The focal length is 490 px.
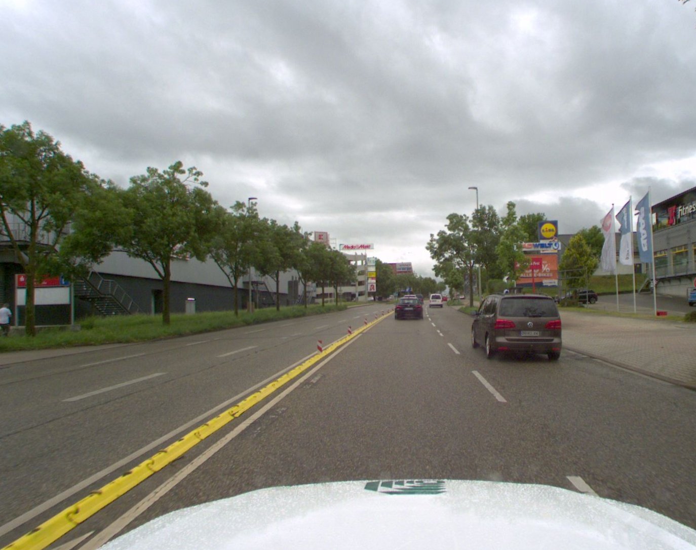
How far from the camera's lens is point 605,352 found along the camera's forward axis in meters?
11.6

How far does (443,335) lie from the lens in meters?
18.4

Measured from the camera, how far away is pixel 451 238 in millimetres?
42959

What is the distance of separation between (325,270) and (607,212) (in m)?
39.6

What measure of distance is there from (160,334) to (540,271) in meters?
45.0

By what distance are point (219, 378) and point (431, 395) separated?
4519 millimetres

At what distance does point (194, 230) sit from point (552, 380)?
74.3 ft

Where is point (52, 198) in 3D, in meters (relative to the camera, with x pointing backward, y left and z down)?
(-18.42, 10.12, -2.59)

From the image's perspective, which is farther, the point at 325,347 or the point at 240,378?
the point at 325,347

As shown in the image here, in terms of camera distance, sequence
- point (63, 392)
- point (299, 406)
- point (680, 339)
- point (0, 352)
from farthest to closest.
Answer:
point (0, 352) > point (680, 339) > point (63, 392) > point (299, 406)

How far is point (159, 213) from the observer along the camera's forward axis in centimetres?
2869

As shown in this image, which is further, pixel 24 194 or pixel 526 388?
pixel 24 194

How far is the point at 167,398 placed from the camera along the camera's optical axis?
7953 millimetres

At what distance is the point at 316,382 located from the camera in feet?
28.4

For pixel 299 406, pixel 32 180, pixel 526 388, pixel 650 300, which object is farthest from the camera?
pixel 650 300

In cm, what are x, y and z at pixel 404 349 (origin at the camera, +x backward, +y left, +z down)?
(-1356, -165, 207)

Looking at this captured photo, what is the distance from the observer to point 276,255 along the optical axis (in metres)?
39.0

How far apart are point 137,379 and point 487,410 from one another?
24.4 ft

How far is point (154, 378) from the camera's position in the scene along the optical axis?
415 inches

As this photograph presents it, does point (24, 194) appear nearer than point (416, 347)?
No

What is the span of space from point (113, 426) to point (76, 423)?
0.53m

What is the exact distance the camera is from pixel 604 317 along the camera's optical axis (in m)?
22.3

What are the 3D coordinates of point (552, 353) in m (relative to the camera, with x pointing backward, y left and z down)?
(-10.97, -4.81, 1.82)
